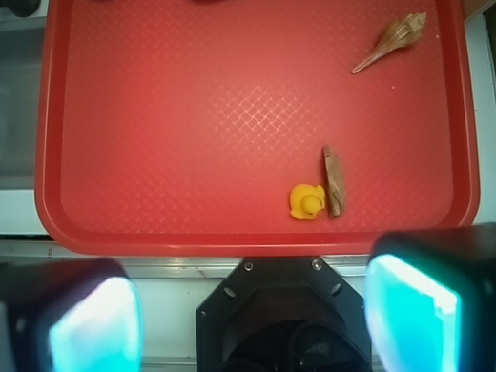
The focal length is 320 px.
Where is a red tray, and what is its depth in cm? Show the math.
Location: (203, 124)
Edge pixels: (39, 99), (471, 99)
Apparent size = 471 − 39 = 432 px
Actual size ≈ 41.7 cm
Depth = focal length × actual size ÷ apparent size = 320 × 41.7 ÷ 432 = 30.9 cm
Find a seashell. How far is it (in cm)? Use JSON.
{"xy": [393, 41], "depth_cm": 28.9}
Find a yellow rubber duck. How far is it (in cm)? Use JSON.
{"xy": [306, 201], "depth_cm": 27.7}
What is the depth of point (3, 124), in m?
0.30
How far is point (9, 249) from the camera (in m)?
0.29
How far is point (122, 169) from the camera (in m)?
0.29
